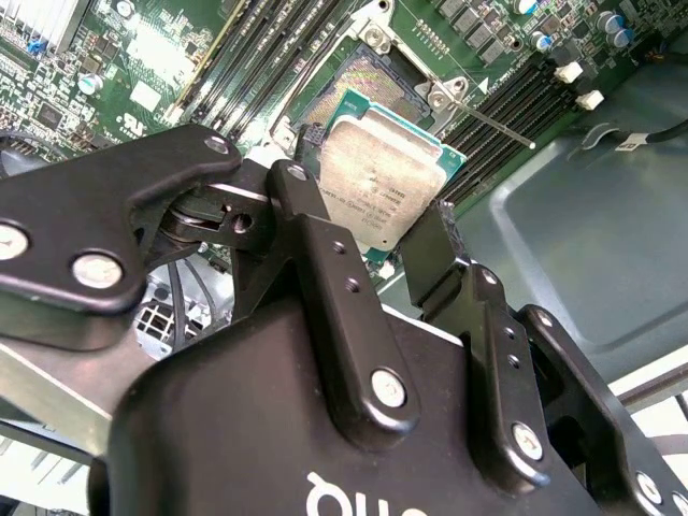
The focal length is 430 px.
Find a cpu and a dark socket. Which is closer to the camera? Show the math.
Cpu: at (380, 182), depth: about 14.8 cm
Dark socket: at (364, 79), depth: about 22.1 cm
Depths: 14.8 < 22.1
Answer: cpu
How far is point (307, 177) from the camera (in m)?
0.12
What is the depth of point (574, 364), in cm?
10.9
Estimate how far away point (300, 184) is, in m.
0.11
